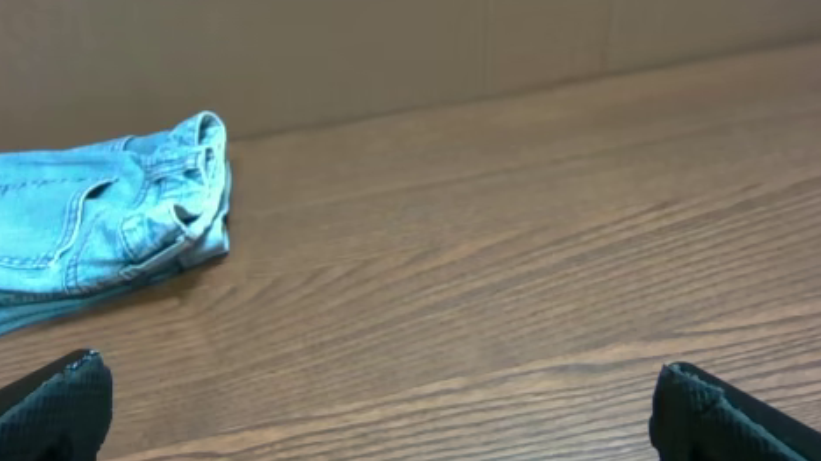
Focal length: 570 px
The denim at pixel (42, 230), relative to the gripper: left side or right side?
left
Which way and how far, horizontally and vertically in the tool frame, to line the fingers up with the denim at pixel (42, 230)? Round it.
0.26 meters to the left; 0.15 meters down
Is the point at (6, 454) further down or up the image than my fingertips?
down
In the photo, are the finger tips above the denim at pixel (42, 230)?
no
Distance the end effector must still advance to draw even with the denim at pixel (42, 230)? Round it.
0.29 meters
